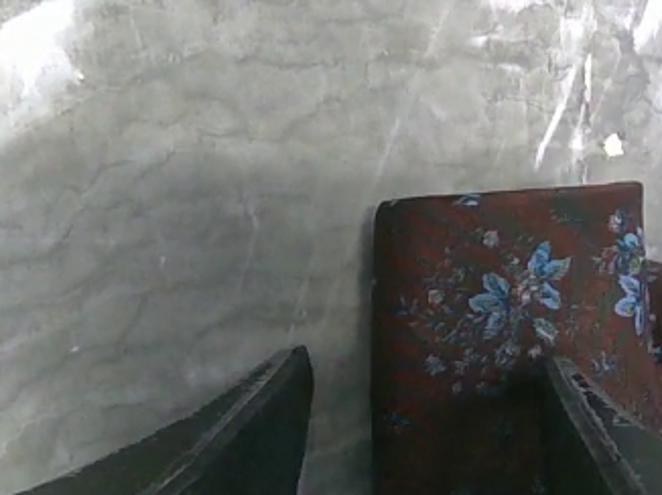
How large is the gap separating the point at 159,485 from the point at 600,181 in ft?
0.425

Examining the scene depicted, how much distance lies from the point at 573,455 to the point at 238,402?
0.159 feet

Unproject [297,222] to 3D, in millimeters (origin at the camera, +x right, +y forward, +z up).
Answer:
(-6, 154, 5)

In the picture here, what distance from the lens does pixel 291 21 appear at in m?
0.151

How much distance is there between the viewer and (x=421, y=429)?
143mm

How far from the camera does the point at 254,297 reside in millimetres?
152

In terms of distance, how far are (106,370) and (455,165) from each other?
78mm

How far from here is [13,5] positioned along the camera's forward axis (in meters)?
0.135

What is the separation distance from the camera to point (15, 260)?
0.452ft

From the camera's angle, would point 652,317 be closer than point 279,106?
No

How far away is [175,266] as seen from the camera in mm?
147

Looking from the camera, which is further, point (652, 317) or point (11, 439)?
point (652, 317)

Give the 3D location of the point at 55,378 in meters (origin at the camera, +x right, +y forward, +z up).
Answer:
(-0.046, 0.141, -0.022)

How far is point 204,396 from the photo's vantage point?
0.150 meters

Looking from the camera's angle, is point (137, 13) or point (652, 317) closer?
point (137, 13)

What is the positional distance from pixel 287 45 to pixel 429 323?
0.058 m

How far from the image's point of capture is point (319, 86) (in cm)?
15.4

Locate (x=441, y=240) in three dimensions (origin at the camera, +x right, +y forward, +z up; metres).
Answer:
(0.020, 0.144, 0.001)

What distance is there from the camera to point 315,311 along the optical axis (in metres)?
0.157

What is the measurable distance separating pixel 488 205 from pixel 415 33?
40 mm

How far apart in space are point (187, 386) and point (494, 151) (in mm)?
79
